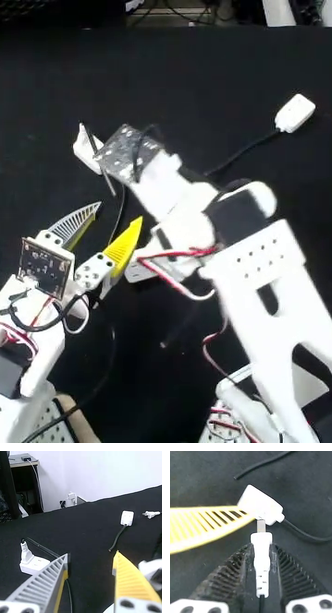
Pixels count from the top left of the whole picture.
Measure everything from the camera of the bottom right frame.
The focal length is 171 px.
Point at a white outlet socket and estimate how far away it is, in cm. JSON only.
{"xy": [262, 508], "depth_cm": 20.6}
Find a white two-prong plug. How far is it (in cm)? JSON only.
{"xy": [261, 566], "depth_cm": 10.8}
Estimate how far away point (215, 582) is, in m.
0.09
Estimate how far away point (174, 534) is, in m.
0.09
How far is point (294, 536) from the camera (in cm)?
23.8
